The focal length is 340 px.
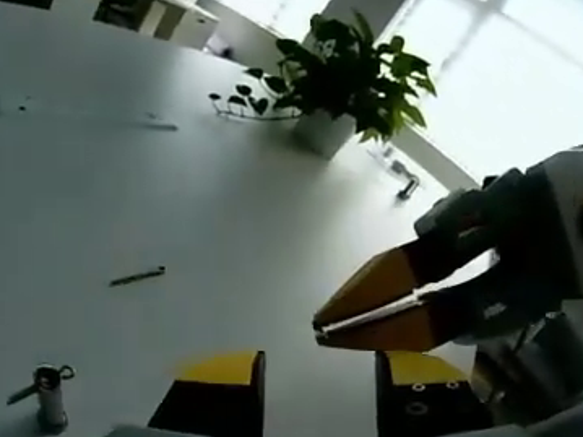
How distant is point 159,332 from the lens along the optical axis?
9.33 inches

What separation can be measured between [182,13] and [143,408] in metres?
3.319

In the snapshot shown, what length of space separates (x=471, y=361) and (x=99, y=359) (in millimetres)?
496

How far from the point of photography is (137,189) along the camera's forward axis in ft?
1.151

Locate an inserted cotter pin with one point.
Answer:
(38, 387)

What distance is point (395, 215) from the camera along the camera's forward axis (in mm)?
818

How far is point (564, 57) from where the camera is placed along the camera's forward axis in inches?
66.42

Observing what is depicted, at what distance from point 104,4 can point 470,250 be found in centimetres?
462.6

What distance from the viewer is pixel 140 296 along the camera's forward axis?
0.251 m

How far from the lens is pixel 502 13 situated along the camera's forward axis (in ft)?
6.239

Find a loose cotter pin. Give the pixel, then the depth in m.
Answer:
(138, 278), 0.263 m

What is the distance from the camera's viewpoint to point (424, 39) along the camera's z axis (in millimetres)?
2280

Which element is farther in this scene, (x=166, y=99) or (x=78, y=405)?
(x=166, y=99)

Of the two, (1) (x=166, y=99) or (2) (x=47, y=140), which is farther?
(1) (x=166, y=99)

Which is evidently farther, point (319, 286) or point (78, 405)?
point (319, 286)

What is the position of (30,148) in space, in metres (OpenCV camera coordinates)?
(-0.282, -0.070, 0.285)

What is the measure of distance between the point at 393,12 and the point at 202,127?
248.1cm

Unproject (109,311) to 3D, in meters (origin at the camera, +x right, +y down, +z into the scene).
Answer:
(-0.135, 0.069, 0.223)

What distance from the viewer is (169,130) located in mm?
503
